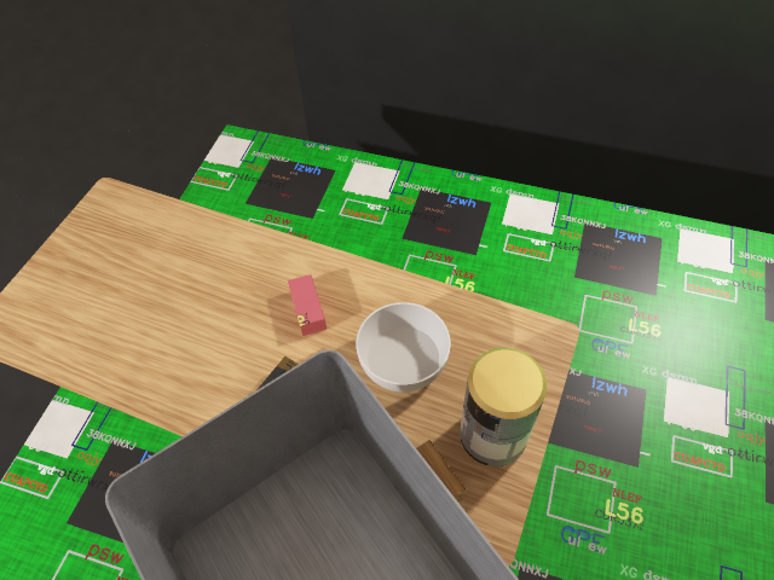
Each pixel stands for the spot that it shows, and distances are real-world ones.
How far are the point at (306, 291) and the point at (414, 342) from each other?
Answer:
Approximately 5 inches
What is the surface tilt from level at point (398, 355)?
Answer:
Approximately 0°
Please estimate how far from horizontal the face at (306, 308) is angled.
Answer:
Approximately 0°
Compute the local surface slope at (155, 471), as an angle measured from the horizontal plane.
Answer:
Approximately 90°
